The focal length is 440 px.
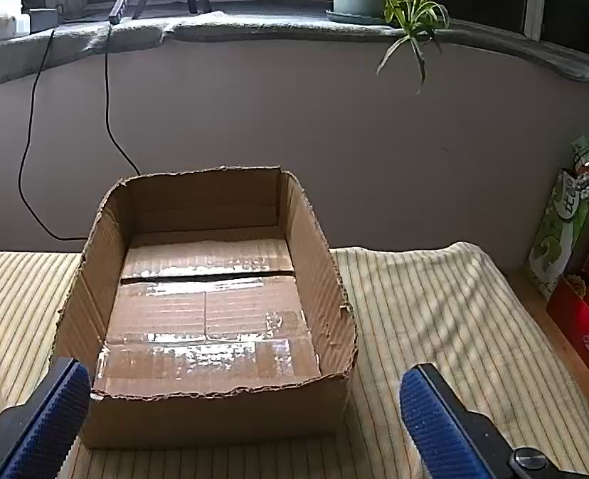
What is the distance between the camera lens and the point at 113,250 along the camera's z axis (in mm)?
363

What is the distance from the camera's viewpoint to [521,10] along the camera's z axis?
4.246 feet

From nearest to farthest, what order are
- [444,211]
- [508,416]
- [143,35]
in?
[508,416] < [143,35] < [444,211]

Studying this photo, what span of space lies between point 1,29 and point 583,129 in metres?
1.07

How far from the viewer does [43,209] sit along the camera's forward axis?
68.6 centimetres

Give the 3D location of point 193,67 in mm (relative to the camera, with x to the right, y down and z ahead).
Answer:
(-145, -259, 607)

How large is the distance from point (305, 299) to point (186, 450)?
0.15m

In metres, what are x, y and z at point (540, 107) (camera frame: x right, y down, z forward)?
(0.455, -0.238, 0.683)

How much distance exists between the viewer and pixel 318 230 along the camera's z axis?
337 millimetres

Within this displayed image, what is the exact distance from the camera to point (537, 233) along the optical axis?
82.9 cm

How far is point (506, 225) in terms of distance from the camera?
81.7cm

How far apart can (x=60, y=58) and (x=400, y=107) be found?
54.4cm

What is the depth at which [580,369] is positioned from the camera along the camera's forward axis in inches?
25.11

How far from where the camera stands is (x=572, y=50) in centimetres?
133.2

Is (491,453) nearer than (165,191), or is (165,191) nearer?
(491,453)

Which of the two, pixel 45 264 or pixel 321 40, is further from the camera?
pixel 321 40

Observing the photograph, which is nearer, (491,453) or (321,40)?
(491,453)

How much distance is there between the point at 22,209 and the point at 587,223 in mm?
1039

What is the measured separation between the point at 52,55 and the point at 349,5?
18.97 inches

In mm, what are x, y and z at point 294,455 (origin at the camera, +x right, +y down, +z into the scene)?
(3, 130, 242)

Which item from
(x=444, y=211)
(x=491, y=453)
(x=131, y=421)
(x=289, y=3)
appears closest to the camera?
(x=491, y=453)

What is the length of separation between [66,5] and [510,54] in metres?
1.27

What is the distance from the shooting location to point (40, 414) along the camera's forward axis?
0.250ft
